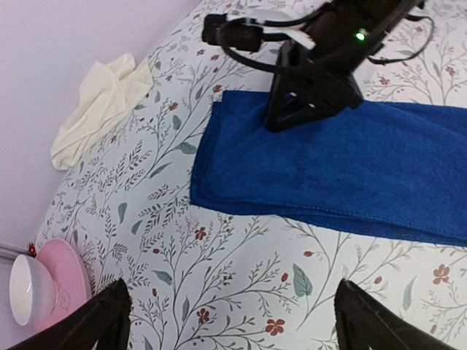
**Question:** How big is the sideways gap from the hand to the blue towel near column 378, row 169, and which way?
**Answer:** Right 5.6 in.

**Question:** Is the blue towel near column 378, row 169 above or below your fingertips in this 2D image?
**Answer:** Above.

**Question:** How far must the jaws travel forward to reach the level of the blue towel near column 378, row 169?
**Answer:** 5.2 in.

